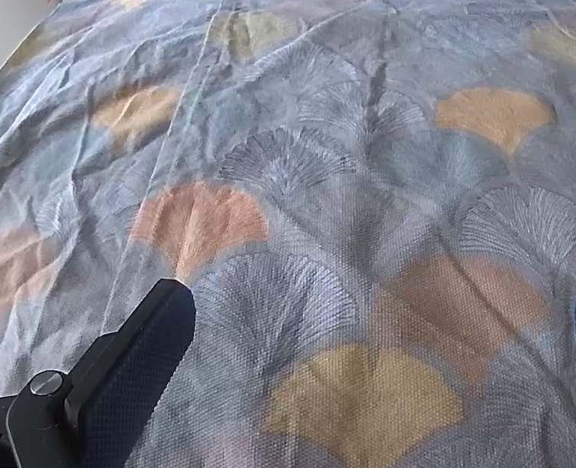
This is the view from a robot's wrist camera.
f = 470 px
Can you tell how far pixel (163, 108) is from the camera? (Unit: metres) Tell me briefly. The z-distance from the camera to pixel (163, 108) is 0.221 m.
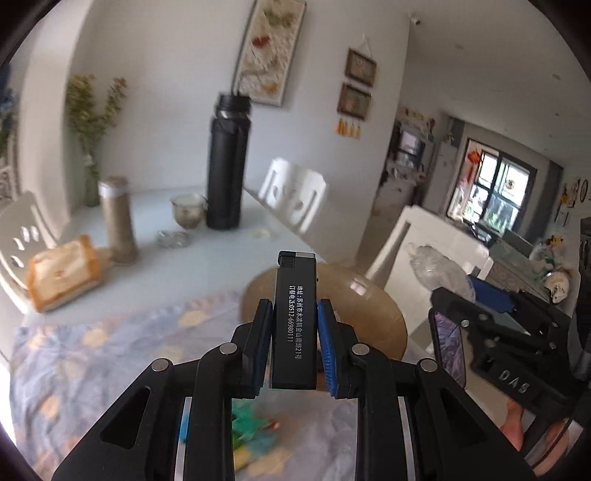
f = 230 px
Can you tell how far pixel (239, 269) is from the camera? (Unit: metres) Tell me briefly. The z-distance from the camera to pixel (239, 269) is 0.506 m.
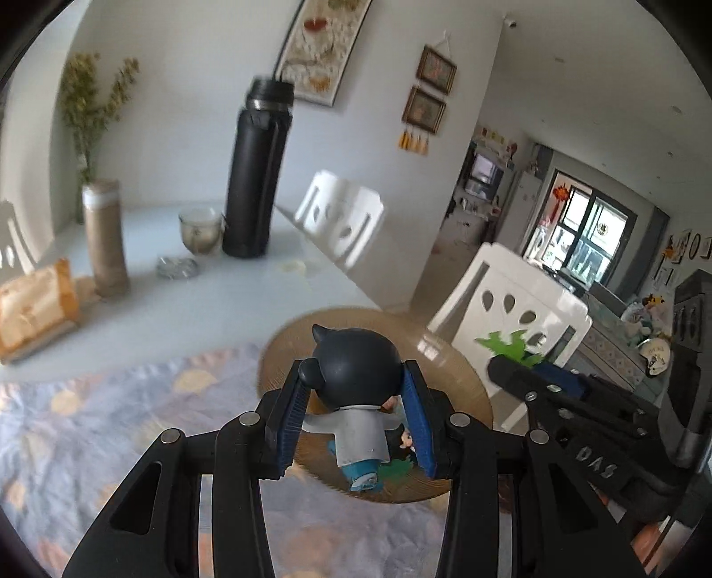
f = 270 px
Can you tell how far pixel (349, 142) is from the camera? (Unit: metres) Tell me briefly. The z-distance from the camera to pixel (349, 142) is 1.009 m.
